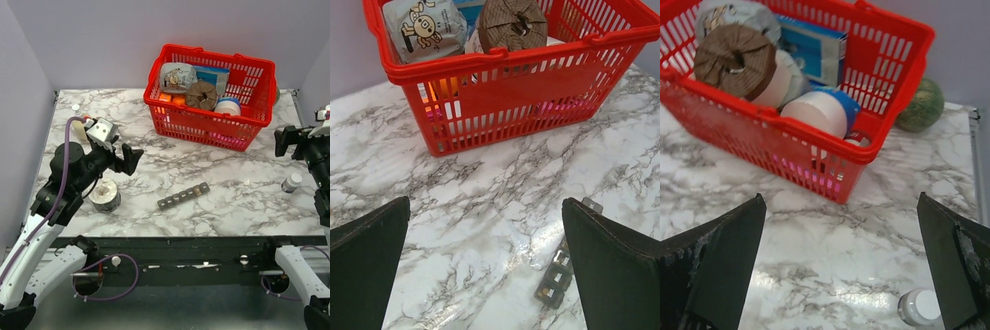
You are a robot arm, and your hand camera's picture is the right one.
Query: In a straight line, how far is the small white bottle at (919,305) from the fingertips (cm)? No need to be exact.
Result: Roughly 31cm.
